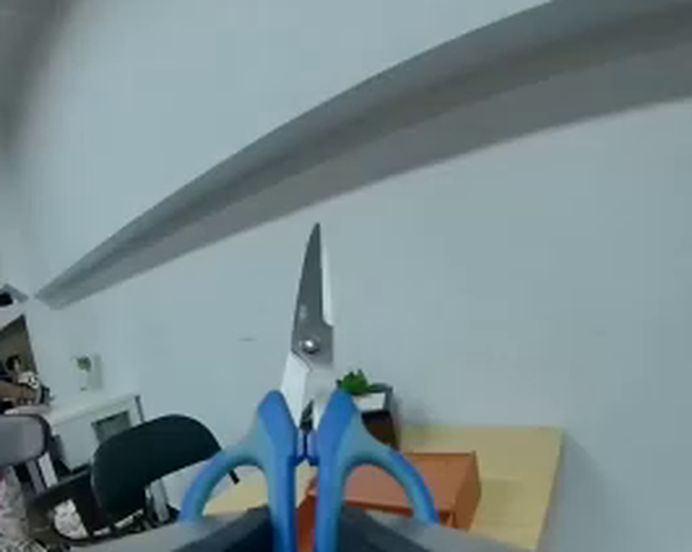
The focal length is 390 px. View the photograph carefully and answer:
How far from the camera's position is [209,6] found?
1.045m

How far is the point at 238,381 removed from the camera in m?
1.403

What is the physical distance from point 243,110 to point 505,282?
779 millimetres

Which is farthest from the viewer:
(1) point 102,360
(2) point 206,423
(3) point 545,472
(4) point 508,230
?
(1) point 102,360

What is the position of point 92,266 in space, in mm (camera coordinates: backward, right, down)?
(-2136, -1554, -85)

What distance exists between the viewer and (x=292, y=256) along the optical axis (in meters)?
1.159

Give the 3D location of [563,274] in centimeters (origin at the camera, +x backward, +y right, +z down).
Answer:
(-74.1, 43.2, -0.9)

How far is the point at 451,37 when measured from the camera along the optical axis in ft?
2.185

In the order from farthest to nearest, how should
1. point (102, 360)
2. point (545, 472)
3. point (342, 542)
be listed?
point (102, 360), point (545, 472), point (342, 542)

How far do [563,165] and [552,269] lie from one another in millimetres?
204

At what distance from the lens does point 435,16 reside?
26.70 inches

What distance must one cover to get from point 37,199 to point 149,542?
10.524ft

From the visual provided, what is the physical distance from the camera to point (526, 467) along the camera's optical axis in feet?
2.114

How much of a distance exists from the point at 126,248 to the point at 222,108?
115.3 cm

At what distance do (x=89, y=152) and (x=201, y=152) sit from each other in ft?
3.228

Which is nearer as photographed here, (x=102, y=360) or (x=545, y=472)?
(x=545, y=472)

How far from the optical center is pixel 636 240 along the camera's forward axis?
25.81 inches

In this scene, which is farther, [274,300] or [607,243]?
[274,300]

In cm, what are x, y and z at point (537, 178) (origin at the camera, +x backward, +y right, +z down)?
(-75.0, 38.0, -19.8)

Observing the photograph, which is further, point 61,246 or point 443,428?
point 61,246

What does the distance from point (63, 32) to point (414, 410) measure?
2713 mm

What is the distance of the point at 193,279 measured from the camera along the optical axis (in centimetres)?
149.5

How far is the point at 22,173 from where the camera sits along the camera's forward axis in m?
2.597
